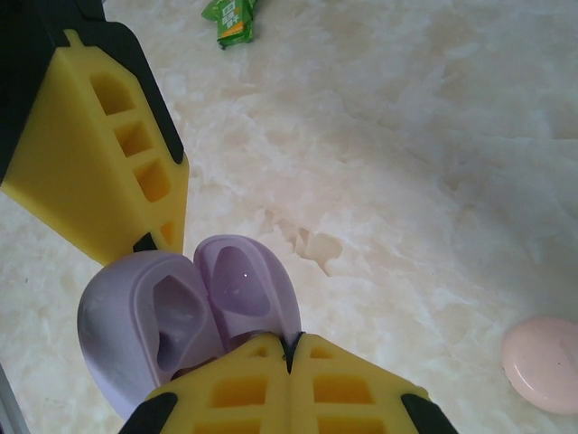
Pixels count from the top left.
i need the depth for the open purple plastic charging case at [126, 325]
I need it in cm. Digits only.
7.5
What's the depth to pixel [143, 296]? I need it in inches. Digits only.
3.0
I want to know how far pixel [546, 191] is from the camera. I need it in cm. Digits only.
23.6
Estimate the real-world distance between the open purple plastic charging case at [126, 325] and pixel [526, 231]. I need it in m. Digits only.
0.247
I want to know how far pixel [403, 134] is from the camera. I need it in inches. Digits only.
11.3
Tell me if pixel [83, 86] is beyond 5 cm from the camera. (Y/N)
Y
